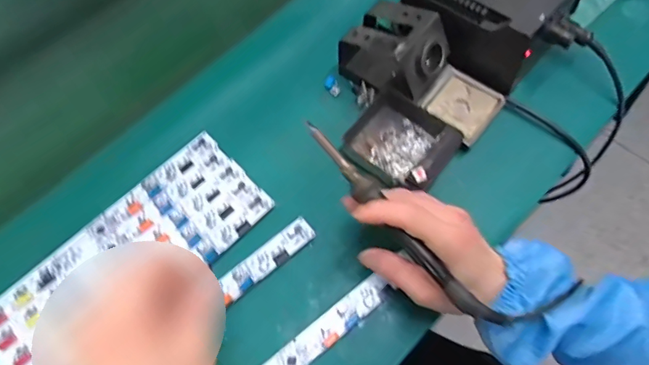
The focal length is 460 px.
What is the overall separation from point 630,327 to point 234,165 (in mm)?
357

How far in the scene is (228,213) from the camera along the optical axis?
0.429 m

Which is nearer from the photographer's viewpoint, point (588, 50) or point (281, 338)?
point (281, 338)

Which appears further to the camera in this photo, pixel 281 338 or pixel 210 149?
pixel 210 149

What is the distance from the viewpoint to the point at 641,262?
1.131 m

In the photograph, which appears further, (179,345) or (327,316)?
(327,316)

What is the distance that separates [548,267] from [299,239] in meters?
0.204

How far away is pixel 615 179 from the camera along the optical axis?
1.188 m

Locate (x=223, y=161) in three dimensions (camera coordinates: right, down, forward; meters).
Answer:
(-0.098, -0.021, 0.446)

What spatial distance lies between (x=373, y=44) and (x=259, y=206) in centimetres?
18.6

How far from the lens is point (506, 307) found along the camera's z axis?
1.136 ft

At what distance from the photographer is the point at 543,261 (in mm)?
363

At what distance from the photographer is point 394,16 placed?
0.455m

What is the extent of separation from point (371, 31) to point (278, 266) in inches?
9.31

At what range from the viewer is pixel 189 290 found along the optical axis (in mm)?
286

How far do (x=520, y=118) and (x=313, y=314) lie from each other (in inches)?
11.02

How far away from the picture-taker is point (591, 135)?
1.766ft

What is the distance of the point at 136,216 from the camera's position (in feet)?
1.398

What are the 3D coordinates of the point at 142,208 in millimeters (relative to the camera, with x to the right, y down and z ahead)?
(-170, 24, 430)

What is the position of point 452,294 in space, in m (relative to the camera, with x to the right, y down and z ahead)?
(0.091, 0.080, 0.331)

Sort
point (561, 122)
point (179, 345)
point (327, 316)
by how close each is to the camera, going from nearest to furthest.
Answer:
point (179, 345) → point (327, 316) → point (561, 122)

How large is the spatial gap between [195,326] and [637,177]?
4.104 feet

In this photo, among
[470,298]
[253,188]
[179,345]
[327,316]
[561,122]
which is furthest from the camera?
[561,122]
